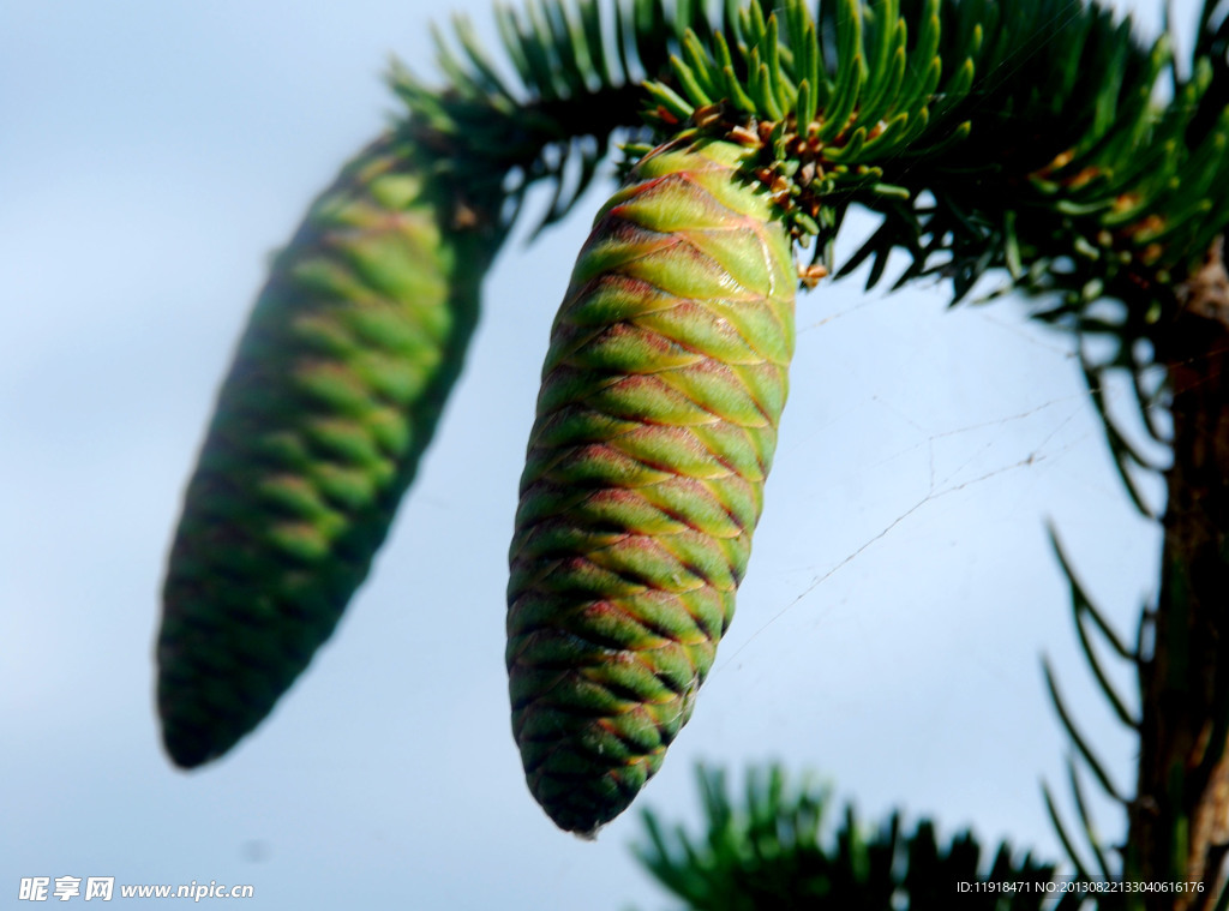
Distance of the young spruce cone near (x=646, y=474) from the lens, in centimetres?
18.9
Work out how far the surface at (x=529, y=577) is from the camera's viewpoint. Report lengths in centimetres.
19.0
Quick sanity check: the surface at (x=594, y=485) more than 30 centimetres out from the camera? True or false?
false
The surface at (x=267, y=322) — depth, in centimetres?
24.7
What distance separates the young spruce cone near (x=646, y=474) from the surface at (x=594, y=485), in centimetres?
0.6
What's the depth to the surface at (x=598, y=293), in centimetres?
19.6
